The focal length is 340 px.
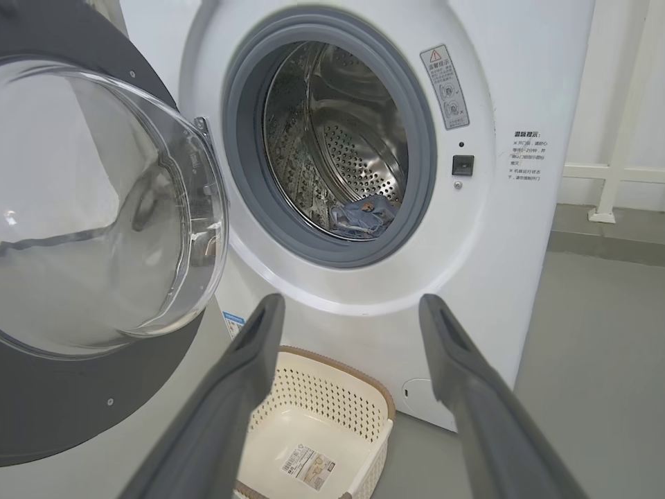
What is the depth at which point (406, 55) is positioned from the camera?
0.327 meters

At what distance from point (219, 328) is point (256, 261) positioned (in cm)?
36.0

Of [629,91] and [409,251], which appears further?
[629,91]

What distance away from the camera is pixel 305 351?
1.881ft

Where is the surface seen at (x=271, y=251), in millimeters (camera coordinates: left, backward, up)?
(101, -566, -2)

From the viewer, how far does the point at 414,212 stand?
39.8 centimetres

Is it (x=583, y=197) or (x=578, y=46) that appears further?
(x=583, y=197)

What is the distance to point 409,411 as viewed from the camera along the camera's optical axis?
0.554 meters

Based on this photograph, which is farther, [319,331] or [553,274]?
[553,274]

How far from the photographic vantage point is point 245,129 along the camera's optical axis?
49.6cm

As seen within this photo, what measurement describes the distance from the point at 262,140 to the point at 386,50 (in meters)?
0.267

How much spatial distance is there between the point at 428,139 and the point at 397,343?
286mm

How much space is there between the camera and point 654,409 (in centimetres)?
52.2

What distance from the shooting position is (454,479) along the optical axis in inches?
18.68

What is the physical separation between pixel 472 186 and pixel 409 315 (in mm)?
192

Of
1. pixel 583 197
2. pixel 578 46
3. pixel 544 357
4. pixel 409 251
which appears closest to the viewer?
pixel 578 46

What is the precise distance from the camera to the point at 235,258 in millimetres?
594

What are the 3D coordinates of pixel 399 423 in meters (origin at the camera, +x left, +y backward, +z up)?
(-0.111, -0.564, -0.289)

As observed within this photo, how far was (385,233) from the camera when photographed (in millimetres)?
437

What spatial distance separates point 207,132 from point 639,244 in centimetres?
102.6

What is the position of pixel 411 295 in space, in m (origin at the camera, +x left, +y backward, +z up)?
(-0.106, -0.456, -0.061)

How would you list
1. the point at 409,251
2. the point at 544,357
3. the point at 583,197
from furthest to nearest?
the point at 583,197 > the point at 544,357 > the point at 409,251
